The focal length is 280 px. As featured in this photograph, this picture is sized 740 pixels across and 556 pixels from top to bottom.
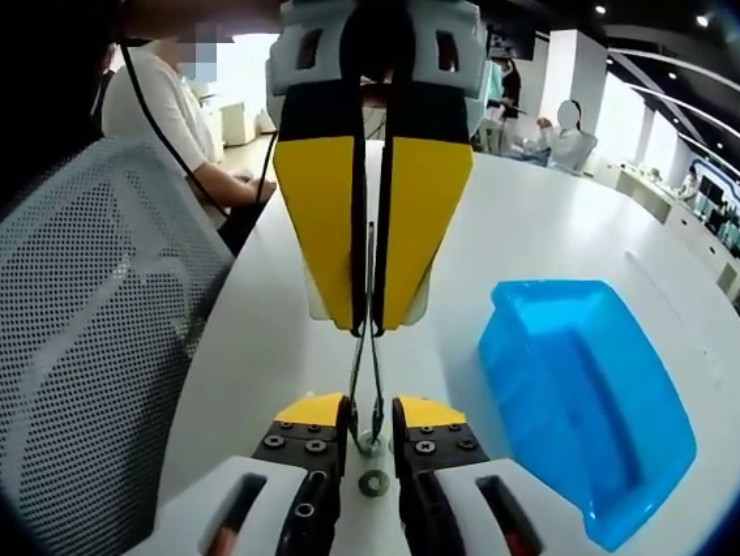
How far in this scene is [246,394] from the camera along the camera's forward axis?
144 mm

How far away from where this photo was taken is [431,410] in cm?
9.0

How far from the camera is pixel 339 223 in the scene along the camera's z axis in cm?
6.1

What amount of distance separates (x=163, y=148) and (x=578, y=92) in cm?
445.1

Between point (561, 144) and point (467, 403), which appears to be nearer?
point (467, 403)

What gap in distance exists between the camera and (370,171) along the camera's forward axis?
17.43 inches

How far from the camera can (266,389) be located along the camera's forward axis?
148 mm

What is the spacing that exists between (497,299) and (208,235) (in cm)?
23.8

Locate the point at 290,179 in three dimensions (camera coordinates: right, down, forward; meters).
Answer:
(-0.019, -0.023, 0.060)

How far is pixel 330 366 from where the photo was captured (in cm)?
16.6

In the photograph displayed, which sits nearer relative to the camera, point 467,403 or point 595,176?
point 467,403

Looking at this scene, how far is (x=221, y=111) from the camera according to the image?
9.115ft

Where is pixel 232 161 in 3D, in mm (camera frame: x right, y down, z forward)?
(-1657, -1396, 2828)

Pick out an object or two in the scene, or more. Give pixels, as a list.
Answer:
- person (176, 110)

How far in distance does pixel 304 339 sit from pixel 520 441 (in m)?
0.149

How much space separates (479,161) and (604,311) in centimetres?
51.9

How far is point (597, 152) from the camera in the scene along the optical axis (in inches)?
85.12

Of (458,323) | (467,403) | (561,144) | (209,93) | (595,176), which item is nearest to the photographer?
(467,403)
